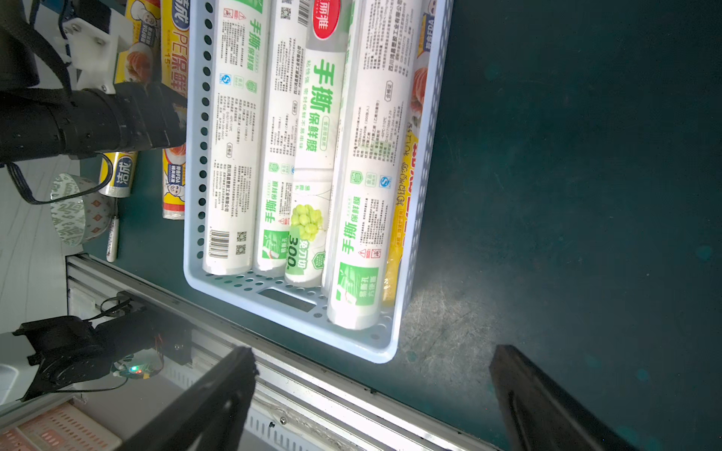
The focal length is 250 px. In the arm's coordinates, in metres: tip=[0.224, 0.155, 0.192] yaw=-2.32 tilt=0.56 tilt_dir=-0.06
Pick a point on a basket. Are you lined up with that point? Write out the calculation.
Basket: pixel (287, 304)
Spot straight below the gripper: (432, 267)
Gap right in the picture: about -0.131 m
Gap up in the picture: about -0.033 m
Picture right, in the arm's axes = (cos(yaw), sin(yaw)) = (cos(-2.32), sin(-2.32)) = (-0.681, -0.732)
Picture up, in the arm's axes = (-sin(yaw), cos(yaw)) = (0.732, -0.681)
Move = gap right * picture right + gap up * picture up = -0.131 * (-0.681, -0.732) + (-0.033) * (0.732, -0.681) = (0.065, 0.118) m
Goal = tip + move = (0.224, 0.155) + (0.065, 0.118) = (0.289, 0.273) m
Distance to move = sqrt(0.065^2 + 0.118^2) = 0.135 m
Lined up (within 0.02 m)? 0.135 >= 0.02, so no
